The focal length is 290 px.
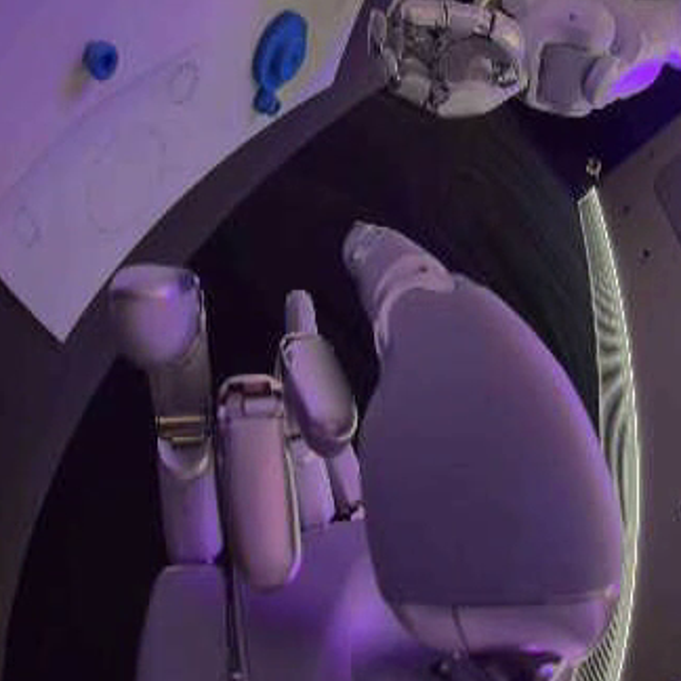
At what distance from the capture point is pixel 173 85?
136 mm

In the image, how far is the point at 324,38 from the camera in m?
0.245

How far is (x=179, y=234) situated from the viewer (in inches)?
10.21

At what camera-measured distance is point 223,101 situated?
0.191m

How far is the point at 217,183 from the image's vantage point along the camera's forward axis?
0.921ft

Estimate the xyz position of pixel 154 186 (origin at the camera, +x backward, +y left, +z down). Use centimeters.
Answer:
(-17.8, 14.2, -9.2)

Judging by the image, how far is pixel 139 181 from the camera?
0.160 m

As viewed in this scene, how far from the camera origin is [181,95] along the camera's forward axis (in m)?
0.148

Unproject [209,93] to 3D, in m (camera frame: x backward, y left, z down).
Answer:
(-0.170, 0.102, -0.146)

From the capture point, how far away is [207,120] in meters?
0.188

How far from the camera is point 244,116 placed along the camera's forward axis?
22.9 centimetres

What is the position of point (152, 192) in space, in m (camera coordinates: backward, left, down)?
(-0.179, 0.145, -0.089)
